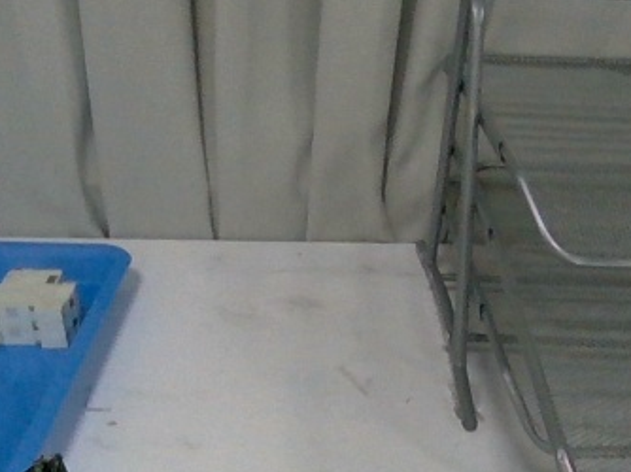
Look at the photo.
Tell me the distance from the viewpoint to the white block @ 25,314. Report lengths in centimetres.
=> 54.7
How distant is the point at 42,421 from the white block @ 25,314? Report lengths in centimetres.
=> 12.3
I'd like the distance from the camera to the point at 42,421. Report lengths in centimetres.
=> 44.9
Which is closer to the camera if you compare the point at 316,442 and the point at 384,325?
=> point at 316,442
